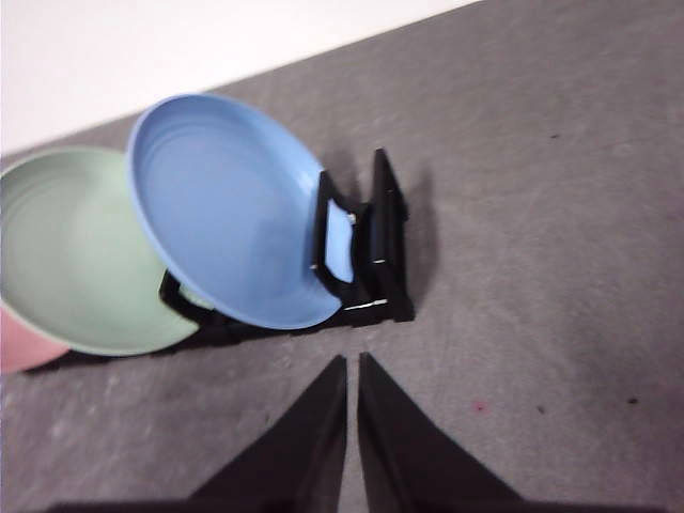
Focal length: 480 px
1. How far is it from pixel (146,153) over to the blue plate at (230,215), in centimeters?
Roughly 7.6 centimetres.
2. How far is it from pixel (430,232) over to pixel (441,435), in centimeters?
Roughly 35.0 centimetres.
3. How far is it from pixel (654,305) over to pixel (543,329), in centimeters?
Roughly 7.1 centimetres.
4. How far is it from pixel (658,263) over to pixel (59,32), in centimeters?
Roughly 78.7 centimetres.
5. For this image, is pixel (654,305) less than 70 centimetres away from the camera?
Yes.
